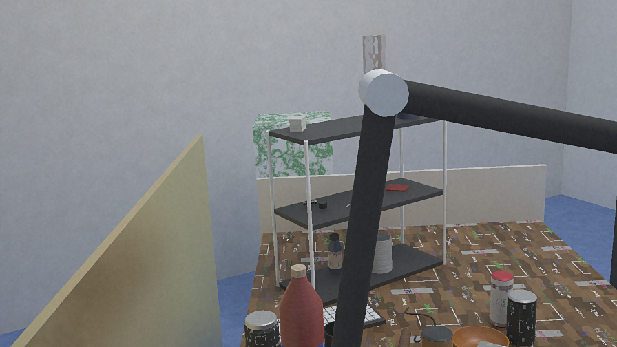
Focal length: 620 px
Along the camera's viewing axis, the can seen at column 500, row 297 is 1.52 metres out.
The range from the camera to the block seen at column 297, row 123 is 1.68 metres.
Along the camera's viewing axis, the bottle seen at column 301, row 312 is 1.18 metres out.
